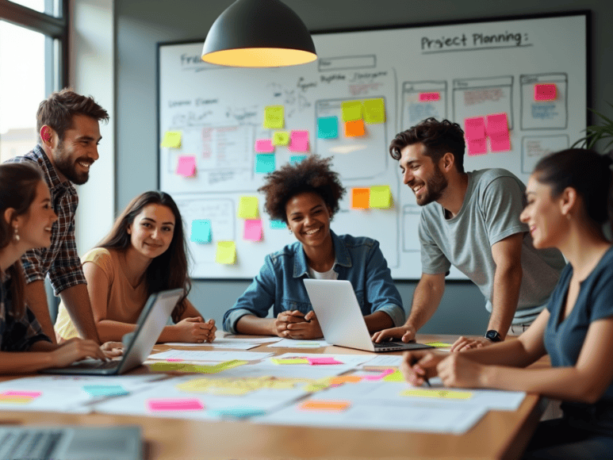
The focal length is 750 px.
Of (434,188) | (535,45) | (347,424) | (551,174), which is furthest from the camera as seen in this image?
(535,45)

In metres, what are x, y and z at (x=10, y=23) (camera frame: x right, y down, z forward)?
(-1.61, -1.13, 4.03)

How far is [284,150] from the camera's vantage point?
4123mm

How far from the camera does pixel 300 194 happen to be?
114 inches

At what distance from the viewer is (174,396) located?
1.46 metres

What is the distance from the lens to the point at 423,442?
1123 millimetres

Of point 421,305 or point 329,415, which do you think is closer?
point 329,415

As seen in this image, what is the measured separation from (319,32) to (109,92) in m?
1.29

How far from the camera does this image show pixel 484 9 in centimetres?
387

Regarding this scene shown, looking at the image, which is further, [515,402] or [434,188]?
[434,188]

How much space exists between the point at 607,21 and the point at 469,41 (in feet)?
2.15

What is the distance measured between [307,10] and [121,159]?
137 centimetres

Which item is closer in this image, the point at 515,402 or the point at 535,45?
the point at 515,402

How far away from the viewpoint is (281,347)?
2292mm

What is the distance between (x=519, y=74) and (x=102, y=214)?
96.5 inches

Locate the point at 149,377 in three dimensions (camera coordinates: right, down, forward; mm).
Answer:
(-357, 336, 1694)

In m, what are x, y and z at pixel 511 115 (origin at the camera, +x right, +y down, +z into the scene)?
(1.04, -0.58, 3.84)

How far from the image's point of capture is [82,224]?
4428 millimetres

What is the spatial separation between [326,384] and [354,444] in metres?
0.49

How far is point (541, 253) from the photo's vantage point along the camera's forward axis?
2.77 meters

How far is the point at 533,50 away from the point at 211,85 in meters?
1.73

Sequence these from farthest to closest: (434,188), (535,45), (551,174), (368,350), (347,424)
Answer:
(535,45), (434,188), (368,350), (551,174), (347,424)

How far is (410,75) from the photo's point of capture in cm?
396
